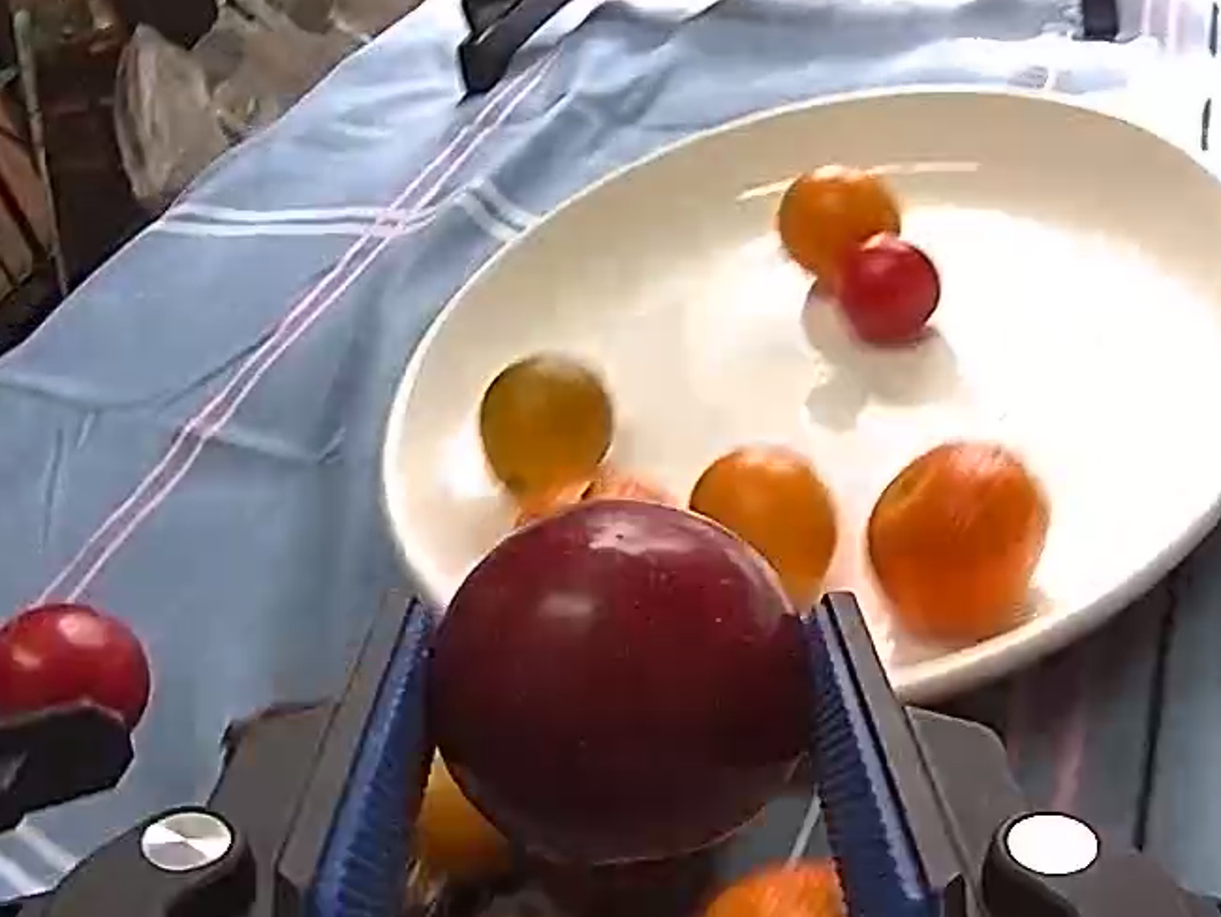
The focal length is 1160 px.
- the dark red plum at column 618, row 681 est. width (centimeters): 4.1
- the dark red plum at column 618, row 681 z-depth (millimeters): 111
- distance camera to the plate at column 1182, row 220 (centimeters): 31.1
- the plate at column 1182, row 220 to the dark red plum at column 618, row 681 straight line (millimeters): 267
